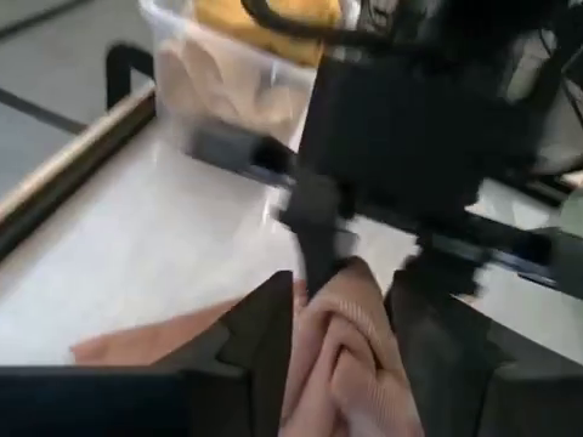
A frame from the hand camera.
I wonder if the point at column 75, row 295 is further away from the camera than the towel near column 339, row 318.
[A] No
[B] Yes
B
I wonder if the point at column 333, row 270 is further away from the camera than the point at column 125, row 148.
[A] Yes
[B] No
B
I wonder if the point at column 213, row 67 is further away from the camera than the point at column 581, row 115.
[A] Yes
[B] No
B
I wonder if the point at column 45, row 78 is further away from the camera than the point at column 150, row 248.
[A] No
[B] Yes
B
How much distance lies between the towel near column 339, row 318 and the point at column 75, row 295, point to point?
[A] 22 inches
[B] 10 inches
B
